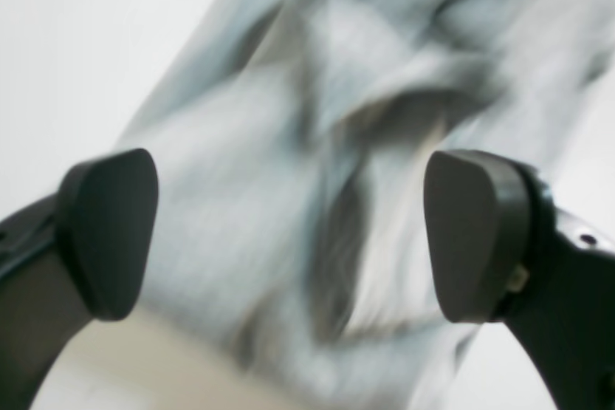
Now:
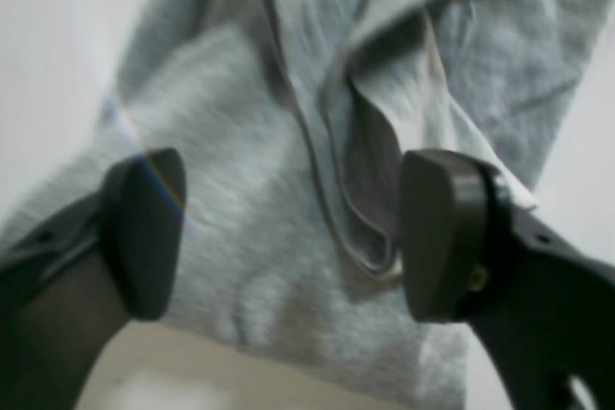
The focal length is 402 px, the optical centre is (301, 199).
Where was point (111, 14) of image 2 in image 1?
[153, 44]
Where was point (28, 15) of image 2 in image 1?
[70, 26]
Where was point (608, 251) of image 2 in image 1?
hidden
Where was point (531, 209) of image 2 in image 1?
hidden
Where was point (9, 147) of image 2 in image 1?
[17, 145]
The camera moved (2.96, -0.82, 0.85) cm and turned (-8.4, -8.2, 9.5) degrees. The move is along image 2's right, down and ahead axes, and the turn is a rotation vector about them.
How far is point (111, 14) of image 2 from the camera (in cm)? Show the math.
Same point in image 1: (153, 44)
Lens distortion: small
Without the rotation = (153, 44) rotated by (8.4, 8.2, -9.5) degrees = (180, 4)
Disparity in x = 180 - 111 = 69 px
Pixels from centre = 180 - 301 = -121 px
Depth = (focal length * move right - pixels from centre * move ahead) / disparity = (402 * 2.96 - (-121) * 0.85) / 69 = (1189.92 - (-102.85)) / 69 = 1292.77 / 69 = 18.7 cm
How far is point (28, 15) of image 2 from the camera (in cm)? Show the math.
Same point in image 1: (70, 26)
Lens distortion: small
Without the rotation = (70, 26) rotated by (8.4, 8.2, -9.5) degrees = (99, 5)
Disparity in x = 99 - 28 = 71 px
Pixels from centre = 99 - 301 = -202 px
Depth = (focal length * move right - pixels from centre * move ahead) / disparity = (402 * 2.96 - (-202) * 0.85) / 71 = (1189.92 - (-171.7)) / 71 = 1361.62 / 71 = 19.2 cm
